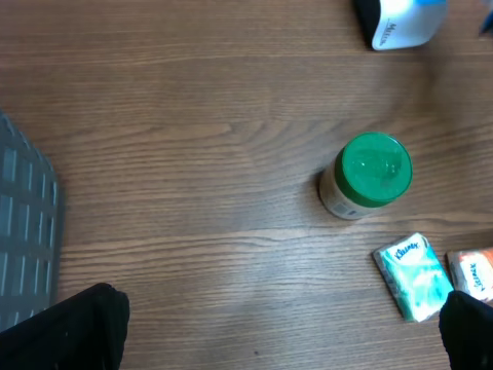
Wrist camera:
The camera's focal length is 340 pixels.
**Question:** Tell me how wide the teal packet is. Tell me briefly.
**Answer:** roughly 5.6cm

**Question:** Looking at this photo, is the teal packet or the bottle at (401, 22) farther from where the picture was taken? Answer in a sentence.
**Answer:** The bottle lies farther out.

